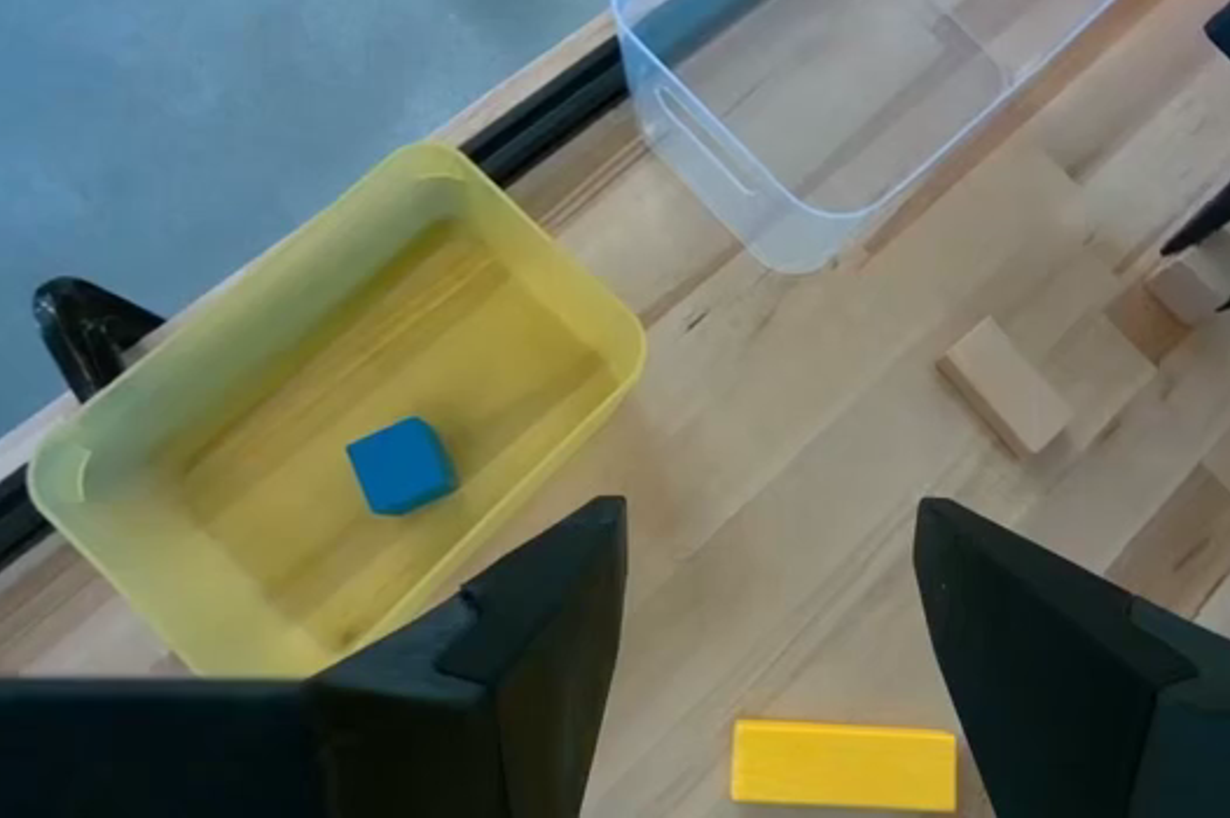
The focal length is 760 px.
Operator: When the pale block at (x=1198, y=281) is spotted before the blue cube at (x=401, y=466) during a straight side-to-side glance across the photo, toward which side, left or right, is the glance moving?
Robot: Left.
Operator: Left or right: which direction should I push the blue cube at (x=401, y=466) to close its gap with the photo's centre line?
Robot: Right.
Operator: For the yellow bin at (x=337, y=482) to come early in a sideways sweep across the picture, which side should the sweep start on, right or left?
Robot: Left.
